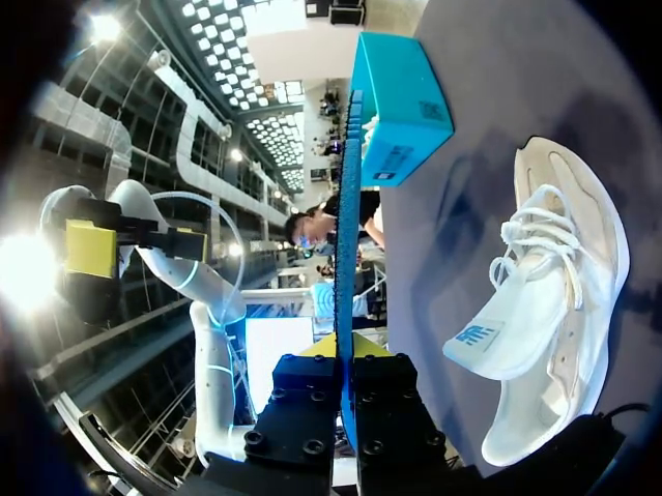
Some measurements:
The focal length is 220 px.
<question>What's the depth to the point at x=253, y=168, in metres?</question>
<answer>~8.112 m</answer>
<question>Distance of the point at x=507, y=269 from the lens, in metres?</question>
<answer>~0.120 m</answer>
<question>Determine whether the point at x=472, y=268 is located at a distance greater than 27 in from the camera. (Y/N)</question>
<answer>N</answer>
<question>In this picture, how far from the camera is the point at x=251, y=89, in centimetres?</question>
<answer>~558.9 cm</answer>
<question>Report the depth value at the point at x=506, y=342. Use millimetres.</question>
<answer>~73 mm</answer>
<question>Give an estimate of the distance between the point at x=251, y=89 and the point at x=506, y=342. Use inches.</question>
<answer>~324.1 in</answer>
